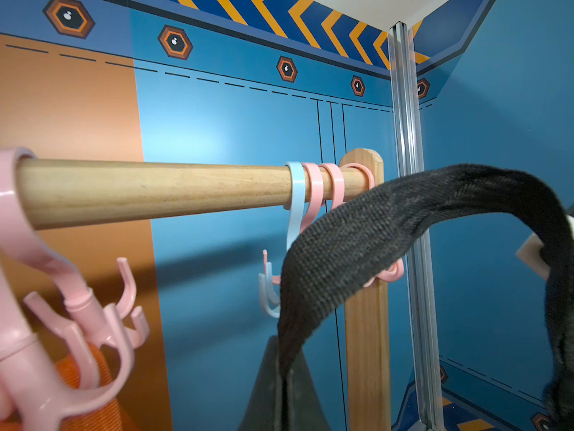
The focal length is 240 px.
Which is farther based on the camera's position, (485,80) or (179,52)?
(485,80)

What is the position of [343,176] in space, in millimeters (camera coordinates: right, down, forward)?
(49, -32, 210)

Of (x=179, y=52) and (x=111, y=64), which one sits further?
(x=179, y=52)

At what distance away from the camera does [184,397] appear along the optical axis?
353 mm

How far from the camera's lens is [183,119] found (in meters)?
0.354

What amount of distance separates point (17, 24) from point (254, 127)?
0.964 ft

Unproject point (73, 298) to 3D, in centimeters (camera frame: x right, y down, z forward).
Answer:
(-11.0, 4.0, 12.4)

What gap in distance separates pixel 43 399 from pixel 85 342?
4.1 centimetres

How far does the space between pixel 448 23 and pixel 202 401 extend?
2.744 feet

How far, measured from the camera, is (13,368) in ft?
0.285

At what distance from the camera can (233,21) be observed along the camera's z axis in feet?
1.300

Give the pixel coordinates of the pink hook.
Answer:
[395,269]

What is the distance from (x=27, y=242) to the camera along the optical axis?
0.090 metres

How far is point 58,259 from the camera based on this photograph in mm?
104

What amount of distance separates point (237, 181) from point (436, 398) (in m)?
0.787

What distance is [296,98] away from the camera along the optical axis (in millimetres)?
462

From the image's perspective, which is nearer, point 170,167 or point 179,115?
point 170,167

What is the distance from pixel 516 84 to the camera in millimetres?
449
